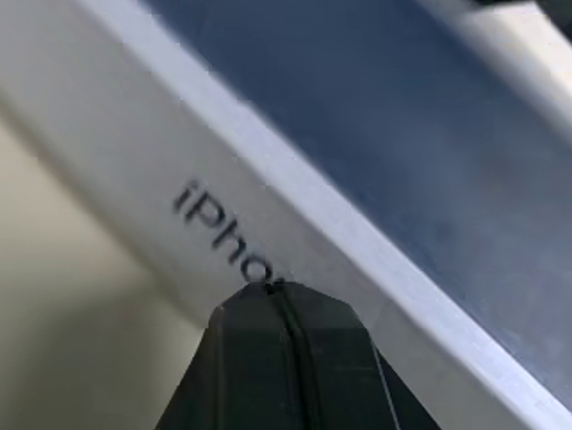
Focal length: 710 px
Along the camera's viewing axis, the spot at (97, 95) is 99 mm out.
From the viewpoint of this photo, the spot at (72, 372) is 100 mm away.
The spot at (501, 74) lies at roughly 157 mm from the camera.
